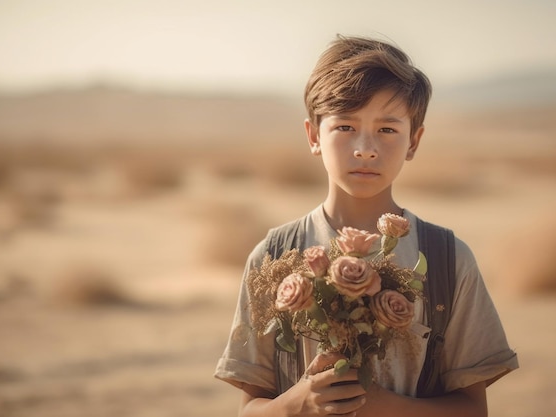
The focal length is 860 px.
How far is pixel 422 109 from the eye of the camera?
2.47 meters

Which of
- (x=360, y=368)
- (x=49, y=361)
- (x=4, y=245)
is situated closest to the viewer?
(x=360, y=368)

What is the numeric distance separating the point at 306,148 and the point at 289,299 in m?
50.6

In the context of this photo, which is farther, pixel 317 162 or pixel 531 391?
pixel 317 162

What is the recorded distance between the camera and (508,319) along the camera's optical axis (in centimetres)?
994

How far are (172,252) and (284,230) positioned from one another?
47.4 ft

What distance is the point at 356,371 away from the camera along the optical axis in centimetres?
207

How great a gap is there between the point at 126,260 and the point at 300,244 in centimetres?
1348

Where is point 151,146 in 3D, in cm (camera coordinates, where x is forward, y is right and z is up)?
(5995, -878, 430)

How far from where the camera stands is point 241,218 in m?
14.5

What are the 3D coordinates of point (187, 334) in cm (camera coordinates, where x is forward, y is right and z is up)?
(986, -103, -144)

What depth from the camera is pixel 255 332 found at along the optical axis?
7.80 ft

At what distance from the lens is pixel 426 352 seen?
2329 millimetres

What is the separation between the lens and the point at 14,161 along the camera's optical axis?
3966cm

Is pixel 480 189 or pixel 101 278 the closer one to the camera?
pixel 101 278

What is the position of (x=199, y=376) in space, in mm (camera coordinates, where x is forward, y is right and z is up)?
(8155, -742, -1587)

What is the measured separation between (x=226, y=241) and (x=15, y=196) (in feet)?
31.1

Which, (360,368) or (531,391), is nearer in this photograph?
(360,368)

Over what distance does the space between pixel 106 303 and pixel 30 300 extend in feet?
3.57

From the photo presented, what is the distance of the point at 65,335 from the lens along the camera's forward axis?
9989 mm

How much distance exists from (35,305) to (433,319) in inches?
395

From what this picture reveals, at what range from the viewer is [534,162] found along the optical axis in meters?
35.1

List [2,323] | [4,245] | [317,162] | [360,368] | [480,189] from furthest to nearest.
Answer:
[317,162] → [480,189] → [4,245] → [2,323] → [360,368]
